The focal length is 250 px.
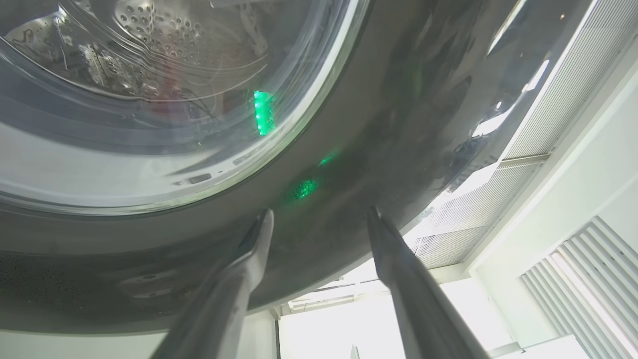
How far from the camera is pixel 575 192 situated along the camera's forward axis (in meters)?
1.555

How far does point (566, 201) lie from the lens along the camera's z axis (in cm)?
161.2

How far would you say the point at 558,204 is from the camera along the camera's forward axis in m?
1.660

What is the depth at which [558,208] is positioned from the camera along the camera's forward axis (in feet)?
5.452
